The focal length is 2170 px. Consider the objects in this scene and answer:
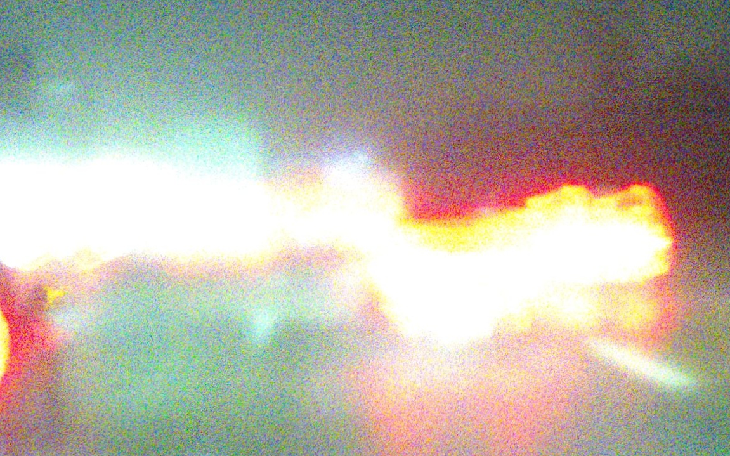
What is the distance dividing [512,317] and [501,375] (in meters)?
0.76

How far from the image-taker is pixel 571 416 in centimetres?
1524

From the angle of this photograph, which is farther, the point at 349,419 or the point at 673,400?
the point at 673,400

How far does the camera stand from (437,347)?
2012cm

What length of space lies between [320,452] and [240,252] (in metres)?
49.8

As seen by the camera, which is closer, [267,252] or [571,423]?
[571,423]

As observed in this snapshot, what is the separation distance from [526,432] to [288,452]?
2.19 metres

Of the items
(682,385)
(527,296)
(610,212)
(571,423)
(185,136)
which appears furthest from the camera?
(185,136)

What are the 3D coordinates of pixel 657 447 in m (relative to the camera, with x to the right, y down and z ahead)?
(1.87, 1.39, 13.84)

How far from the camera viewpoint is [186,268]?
2479 inches

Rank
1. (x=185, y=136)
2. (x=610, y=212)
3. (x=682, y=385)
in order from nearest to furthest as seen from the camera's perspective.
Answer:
(x=682, y=385) < (x=610, y=212) < (x=185, y=136)

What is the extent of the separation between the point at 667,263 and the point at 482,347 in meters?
17.9

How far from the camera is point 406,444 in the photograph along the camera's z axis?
543 inches

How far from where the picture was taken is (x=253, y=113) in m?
62.8

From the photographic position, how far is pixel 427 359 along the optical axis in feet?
66.7

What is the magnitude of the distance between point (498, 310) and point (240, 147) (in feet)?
141

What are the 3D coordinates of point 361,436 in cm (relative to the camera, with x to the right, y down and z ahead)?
(-3, 137, 1437)

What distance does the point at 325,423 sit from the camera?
1515 cm

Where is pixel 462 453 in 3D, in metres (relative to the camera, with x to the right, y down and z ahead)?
(0.60, 1.38, 13.40)

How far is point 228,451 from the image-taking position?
1349 centimetres

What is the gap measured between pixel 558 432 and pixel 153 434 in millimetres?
2706

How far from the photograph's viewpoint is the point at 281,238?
207 feet
